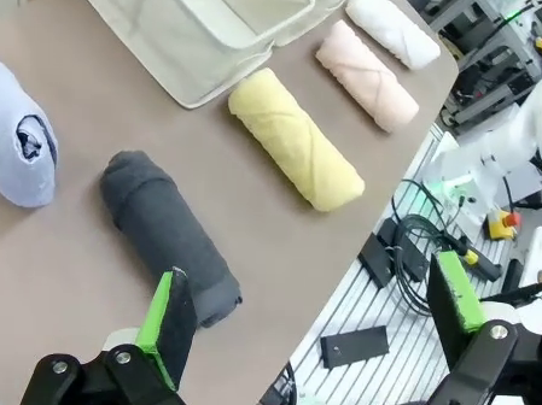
Which side of the dark grey roll near (151, 213), right or left in the camera view, faces away from the pink roll near (350, 60)?
left
A robot computes the horizontal offset from the dark grey roll near (151, 213) to the pink roll near (350, 60) in image pixels, with x increasing rightward. Is that offset negative or positive?
positive
